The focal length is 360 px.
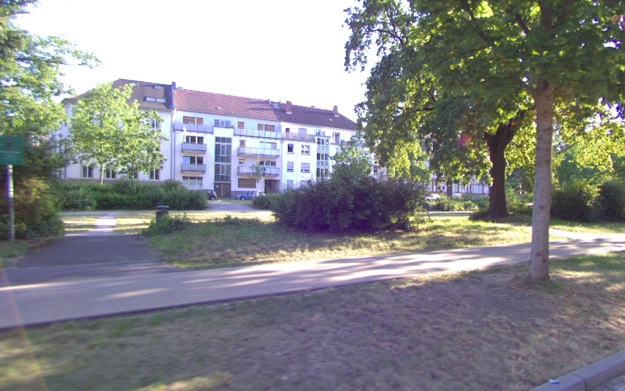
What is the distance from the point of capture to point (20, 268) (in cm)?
562

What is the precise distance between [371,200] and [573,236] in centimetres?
693

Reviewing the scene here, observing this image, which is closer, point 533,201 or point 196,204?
point 533,201

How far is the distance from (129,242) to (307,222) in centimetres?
422

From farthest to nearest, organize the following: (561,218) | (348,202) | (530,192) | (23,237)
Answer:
(561,218) → (348,202) → (23,237) → (530,192)

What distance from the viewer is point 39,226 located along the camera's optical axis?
320 inches

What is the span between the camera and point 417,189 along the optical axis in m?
10.4

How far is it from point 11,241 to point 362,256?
6784 mm

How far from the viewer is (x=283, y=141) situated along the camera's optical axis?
56.4 meters

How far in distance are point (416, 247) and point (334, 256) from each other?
2.40 metres

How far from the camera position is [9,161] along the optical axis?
22.1 ft

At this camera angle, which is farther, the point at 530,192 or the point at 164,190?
the point at 164,190

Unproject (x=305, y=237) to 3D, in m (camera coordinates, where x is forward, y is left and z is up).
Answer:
(8.79, 0.18, -0.99)

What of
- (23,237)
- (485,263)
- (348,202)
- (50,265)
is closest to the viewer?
(50,265)

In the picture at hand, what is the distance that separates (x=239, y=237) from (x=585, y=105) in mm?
6987

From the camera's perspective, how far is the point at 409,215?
11633 mm

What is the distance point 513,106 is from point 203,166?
49082 mm

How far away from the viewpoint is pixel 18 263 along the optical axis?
5830 mm

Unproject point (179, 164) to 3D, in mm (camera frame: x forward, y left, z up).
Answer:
(49943, 18485, 4170)

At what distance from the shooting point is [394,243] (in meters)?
9.03

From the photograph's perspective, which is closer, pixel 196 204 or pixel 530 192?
pixel 530 192

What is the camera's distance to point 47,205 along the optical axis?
8.25 m

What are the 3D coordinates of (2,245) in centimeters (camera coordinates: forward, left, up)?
(675, 580, -89)
